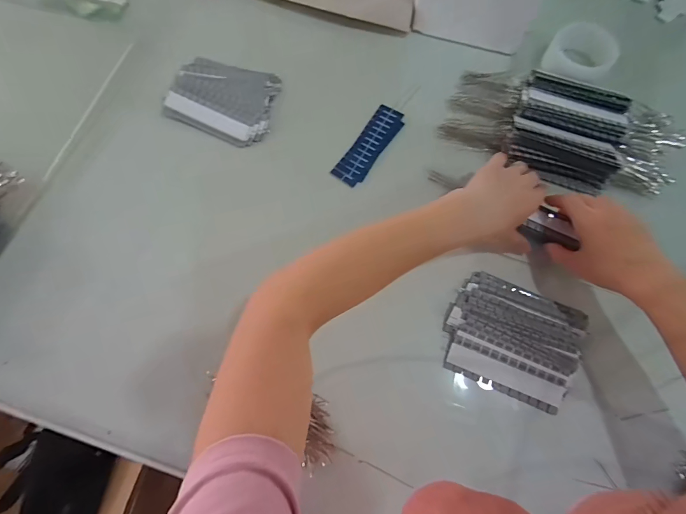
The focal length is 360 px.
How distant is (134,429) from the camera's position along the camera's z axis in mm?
404

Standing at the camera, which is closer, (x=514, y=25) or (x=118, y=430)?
(x=118, y=430)

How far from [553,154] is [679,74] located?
686 mm

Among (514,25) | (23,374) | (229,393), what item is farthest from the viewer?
(514,25)

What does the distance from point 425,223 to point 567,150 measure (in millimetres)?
230

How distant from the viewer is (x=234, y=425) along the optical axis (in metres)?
0.24

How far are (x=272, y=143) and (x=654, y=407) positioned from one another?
60.9 cm

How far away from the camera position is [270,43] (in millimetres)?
588

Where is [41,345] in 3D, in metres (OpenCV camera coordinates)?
(-0.342, 0.100, 0.435)

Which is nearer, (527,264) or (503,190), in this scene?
(503,190)

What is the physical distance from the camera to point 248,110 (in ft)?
1.67

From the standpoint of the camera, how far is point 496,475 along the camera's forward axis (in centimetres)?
40.9

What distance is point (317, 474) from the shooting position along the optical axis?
37.3cm

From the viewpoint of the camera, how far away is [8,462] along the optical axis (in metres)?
0.73

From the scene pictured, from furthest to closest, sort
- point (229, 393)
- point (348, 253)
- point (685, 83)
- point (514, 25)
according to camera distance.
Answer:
point (685, 83) → point (514, 25) → point (348, 253) → point (229, 393)

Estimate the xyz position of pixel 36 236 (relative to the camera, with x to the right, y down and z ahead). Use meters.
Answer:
(-0.371, -0.026, 0.462)

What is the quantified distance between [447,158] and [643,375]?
34.4 centimetres

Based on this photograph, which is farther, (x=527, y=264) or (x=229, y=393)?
(x=527, y=264)

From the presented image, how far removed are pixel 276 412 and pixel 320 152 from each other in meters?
0.43

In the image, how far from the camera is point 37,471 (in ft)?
2.00

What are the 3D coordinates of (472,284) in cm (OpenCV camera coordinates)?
(15.4, 3.2, 42.0)

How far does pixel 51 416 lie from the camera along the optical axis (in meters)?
0.40

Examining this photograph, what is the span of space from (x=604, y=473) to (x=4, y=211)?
2.436 feet
